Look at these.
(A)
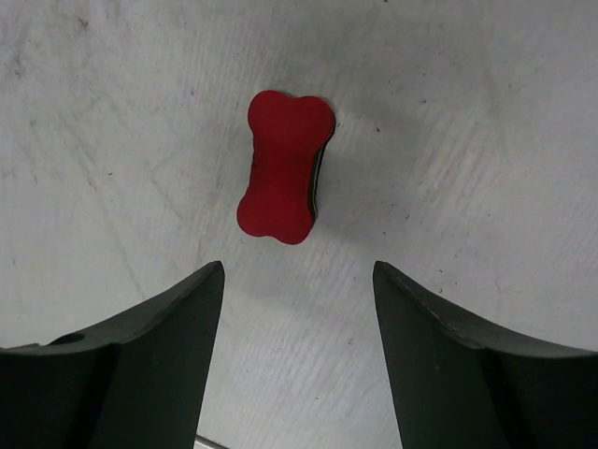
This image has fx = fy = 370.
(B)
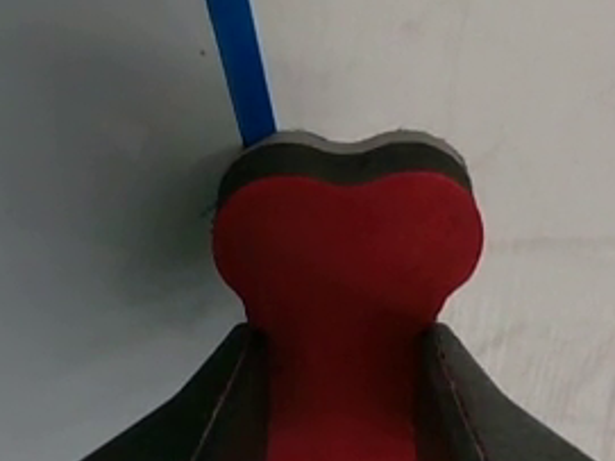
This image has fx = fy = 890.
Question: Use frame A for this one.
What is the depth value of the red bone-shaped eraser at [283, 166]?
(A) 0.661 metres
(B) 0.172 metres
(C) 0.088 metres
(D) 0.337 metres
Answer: B

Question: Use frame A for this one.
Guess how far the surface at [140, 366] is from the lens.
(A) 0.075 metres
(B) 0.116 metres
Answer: A

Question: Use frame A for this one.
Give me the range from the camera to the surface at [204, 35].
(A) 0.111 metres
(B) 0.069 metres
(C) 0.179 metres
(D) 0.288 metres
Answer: C

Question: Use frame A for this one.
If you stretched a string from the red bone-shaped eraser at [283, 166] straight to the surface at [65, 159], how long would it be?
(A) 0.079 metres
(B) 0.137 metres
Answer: B

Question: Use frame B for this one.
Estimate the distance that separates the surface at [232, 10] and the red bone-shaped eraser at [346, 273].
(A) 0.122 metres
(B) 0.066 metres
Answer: A

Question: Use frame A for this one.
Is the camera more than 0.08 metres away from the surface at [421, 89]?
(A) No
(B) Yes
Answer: B

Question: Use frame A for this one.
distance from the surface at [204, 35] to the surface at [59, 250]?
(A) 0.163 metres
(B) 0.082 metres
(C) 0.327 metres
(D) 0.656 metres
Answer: A

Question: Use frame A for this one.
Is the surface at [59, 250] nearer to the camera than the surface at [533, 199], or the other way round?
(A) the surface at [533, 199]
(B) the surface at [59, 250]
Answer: A

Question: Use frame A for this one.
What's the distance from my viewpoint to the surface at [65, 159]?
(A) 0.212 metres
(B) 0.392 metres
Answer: A

